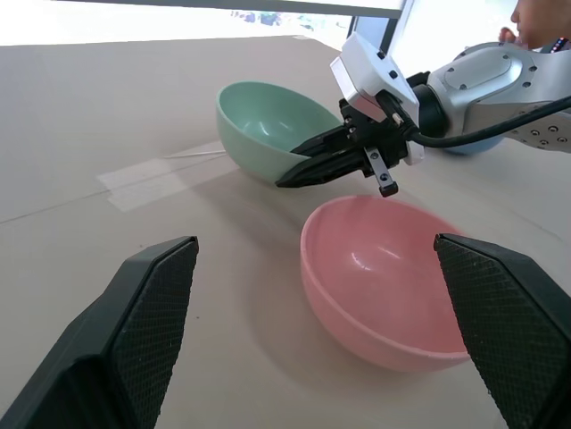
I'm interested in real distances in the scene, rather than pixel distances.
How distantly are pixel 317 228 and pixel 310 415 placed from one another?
122 millimetres

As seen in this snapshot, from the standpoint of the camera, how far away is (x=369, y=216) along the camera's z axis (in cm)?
28.9

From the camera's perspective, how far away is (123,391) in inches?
2.37

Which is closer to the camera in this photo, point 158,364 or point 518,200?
point 158,364

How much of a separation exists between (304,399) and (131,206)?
212mm

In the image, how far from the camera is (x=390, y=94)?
0.228 meters

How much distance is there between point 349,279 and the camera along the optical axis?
10.62 inches

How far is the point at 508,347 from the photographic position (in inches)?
2.77

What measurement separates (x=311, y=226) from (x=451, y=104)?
144mm

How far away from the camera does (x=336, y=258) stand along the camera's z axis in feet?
0.914

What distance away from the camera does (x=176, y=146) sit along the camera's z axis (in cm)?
39.1

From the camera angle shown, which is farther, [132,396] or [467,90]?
[467,90]

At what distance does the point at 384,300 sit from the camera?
25.8 cm

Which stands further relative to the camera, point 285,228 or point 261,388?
point 285,228

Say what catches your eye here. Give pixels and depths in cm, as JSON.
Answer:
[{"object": "green bowl", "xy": [263, 121], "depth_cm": 39.0}, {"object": "pink bowl", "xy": [375, 278], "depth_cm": 27.4}]

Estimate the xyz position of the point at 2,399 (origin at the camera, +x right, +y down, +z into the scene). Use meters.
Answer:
(-0.144, 0.093, 0.175)

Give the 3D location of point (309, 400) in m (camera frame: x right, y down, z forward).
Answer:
(0.013, 0.105, 0.198)

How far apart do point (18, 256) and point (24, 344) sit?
0.077 metres
